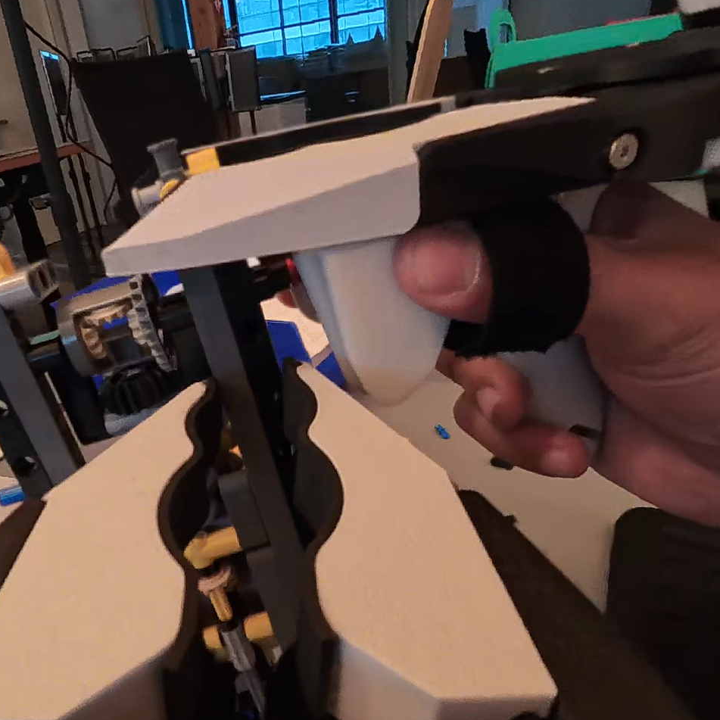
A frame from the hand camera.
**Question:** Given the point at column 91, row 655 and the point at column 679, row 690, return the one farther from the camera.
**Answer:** point at column 679, row 690

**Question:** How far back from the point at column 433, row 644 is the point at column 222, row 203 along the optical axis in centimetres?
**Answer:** 5.2

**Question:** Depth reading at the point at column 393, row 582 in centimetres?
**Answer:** 7.8

